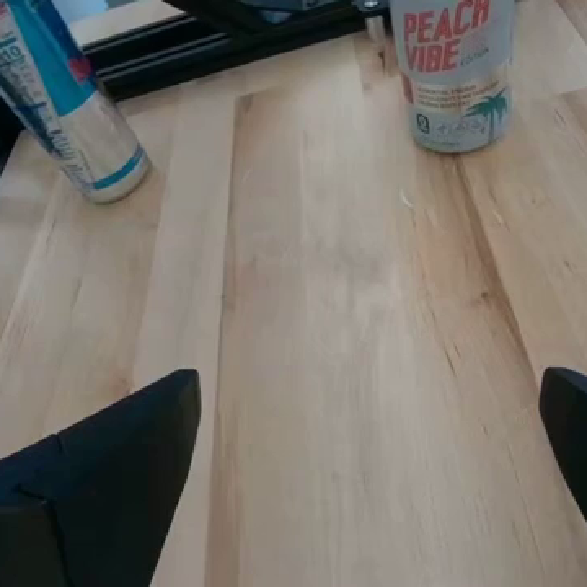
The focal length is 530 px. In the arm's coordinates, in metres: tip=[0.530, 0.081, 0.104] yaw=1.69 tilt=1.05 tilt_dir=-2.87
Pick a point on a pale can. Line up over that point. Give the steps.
Pale can: pixel (452, 33)
Where the gripper would land: (432, 526)
Error right in the image ≈ 0.040 m
Error up in the image ≈ 0.186 m
Image right, in the arm's axes = (cos(yaw), sin(yaw)) = (cos(1.69), sin(1.69)) = (-0.119, 0.993)
Image up, in the arm's axes = (-sin(yaw), cos(yaw)) = (-0.993, -0.119)
Move = error right · image right + error up · image up = 0.040 · (-0.119, 0.993) + 0.186 · (-0.993, -0.119) = (-0.189, 0.018) m
Target = tip + move = (0.530, 0.081) + (-0.189, 0.018) = (0.341, 0.099) m
Length of the move = √((-0.189)² + 0.018²) = 0.190 m
Already lined up (within 0.02 m)? 0.190 ≥ 0.02, so no
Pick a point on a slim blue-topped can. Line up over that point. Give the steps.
Slim blue-topped can: pixel (13, 38)
Where the gripper would land: (432, 526)
Error right in the image ≈ -0.172 m
Error up in the image ≈ 0.214 m
Image right, in the arm's axes = (cos(yaw), sin(yaw)) = (cos(1.69), sin(1.69)) = (-0.119, 0.993)
Image up, in the arm's axes = (-sin(yaw), cos(yaw)) = (-0.993, -0.119)
Move = error right · image right + error up · image up = -0.172 · (-0.119, 0.993) + 0.214 · (-0.993, -0.119) = (-0.192, -0.196) m
Target = tip + move = (0.530, 0.081) + (-0.192, -0.196) = (0.338, -0.115) m
Length of the move = √((-0.192)² + (-0.196)²) = 0.274 m
Already lined up (within 0.02 m)? 0.274 ≥ 0.02, so no
